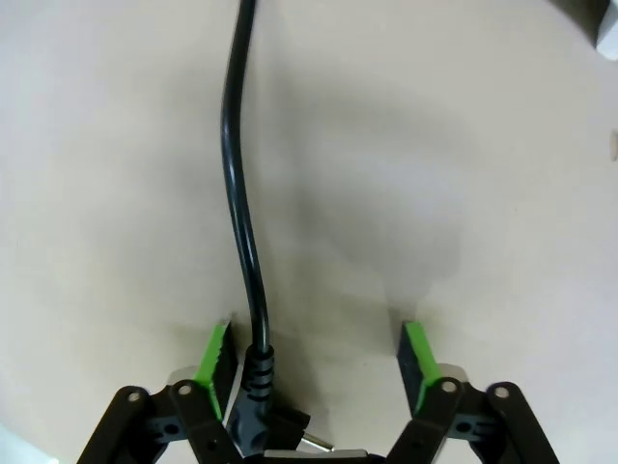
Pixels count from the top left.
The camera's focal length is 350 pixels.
Point to the table. [454, 144]
Compute the depth of pixel [580, 232] in camera coordinates. Use mm. Around 136 mm
